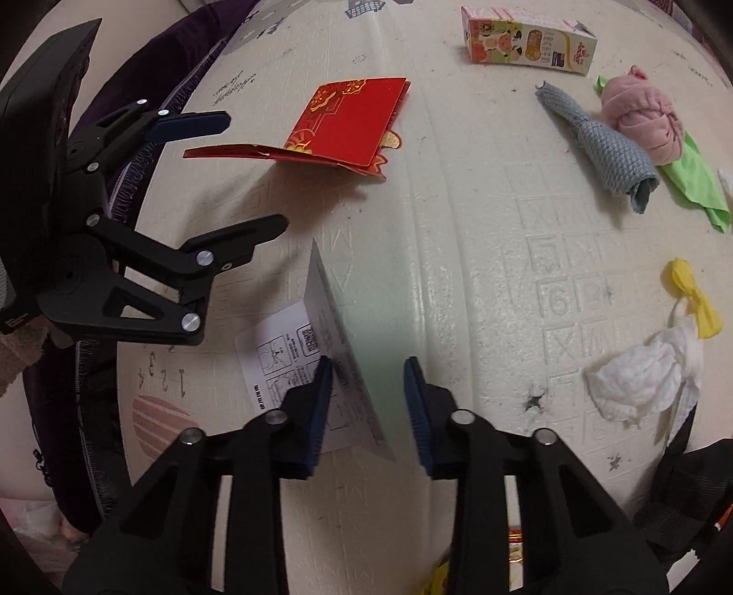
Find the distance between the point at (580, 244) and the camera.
approx. 12.7 centimeters
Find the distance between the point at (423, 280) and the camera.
approx. 15.0 centimeters
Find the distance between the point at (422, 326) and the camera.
approx. 14.5 centimeters
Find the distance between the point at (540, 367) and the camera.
approx. 12.3 centimeters
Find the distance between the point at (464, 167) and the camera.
approx. 15.6 centimeters
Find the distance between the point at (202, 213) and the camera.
approx. 22.7 centimeters
